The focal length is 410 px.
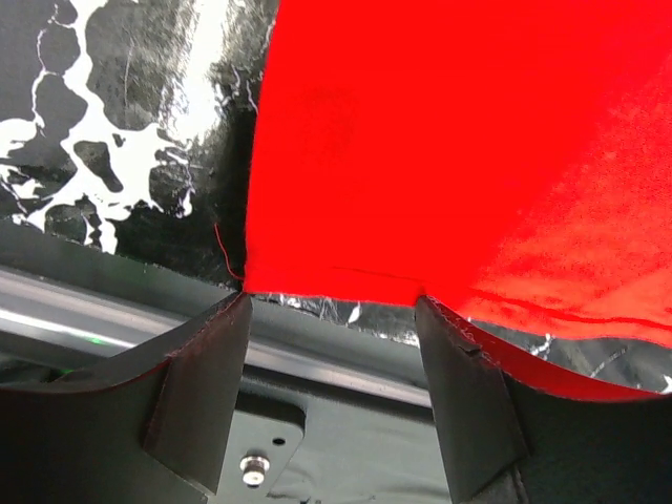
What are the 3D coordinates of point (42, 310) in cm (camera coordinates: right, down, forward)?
(-11.5, 2.1, 15.8)

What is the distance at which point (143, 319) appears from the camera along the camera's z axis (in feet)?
0.560

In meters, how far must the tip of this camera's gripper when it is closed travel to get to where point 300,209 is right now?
0.040

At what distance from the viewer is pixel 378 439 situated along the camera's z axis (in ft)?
0.658

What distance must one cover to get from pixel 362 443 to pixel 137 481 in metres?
0.148

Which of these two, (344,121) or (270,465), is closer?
(344,121)

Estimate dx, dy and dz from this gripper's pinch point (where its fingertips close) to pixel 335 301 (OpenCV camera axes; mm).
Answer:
(1, -2, 4)

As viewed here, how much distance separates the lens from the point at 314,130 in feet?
0.386

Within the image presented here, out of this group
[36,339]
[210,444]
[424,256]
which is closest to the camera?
[210,444]

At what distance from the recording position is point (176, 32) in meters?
0.106

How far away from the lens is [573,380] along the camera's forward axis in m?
0.076

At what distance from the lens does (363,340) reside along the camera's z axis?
7.17 inches

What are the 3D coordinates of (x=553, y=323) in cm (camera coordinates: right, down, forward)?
(8.1, 2.5, 15.2)

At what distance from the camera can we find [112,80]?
11.1 centimetres

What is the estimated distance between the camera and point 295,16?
103mm

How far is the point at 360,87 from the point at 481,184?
0.156 feet

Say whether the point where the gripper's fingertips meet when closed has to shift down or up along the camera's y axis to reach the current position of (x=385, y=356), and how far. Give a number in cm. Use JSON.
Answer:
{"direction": "down", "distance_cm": 2.7}

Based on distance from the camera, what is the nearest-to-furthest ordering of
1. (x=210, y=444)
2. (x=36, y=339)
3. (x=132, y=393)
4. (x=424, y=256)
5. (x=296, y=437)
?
(x=132, y=393)
(x=210, y=444)
(x=424, y=256)
(x=36, y=339)
(x=296, y=437)

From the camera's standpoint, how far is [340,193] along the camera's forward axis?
128mm

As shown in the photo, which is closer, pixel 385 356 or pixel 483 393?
pixel 483 393

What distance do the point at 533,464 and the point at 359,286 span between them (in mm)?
87

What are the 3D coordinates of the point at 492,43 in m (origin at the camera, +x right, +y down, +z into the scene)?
(0.041, -0.056, 0.107)

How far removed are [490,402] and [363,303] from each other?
3.07 inches

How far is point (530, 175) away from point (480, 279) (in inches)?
1.51

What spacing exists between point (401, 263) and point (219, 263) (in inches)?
2.50

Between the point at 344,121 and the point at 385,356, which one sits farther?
the point at 385,356

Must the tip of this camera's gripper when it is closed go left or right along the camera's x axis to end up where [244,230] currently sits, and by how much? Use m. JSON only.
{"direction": "left", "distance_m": 0.030}
